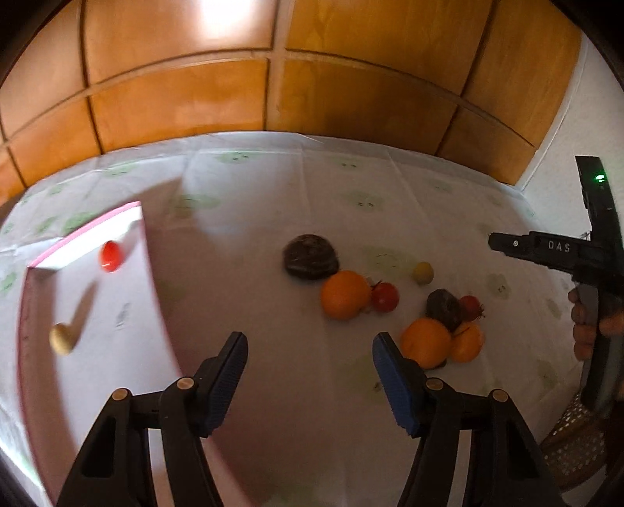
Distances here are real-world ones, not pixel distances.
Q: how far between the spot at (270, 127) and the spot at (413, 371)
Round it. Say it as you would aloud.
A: forty-five centimetres
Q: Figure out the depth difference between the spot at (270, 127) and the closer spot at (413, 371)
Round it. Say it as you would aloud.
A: thirty-one centimetres
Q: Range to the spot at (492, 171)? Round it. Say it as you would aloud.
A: forty-eight centimetres
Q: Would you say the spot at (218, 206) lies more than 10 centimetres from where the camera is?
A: yes
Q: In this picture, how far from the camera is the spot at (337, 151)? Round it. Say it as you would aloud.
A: thirty-seven centimetres
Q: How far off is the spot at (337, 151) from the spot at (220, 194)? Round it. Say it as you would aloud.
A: twenty-two centimetres
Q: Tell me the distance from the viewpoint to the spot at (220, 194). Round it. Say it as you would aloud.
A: twenty-six centimetres
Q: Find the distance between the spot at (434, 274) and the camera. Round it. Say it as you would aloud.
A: twenty-four centimetres
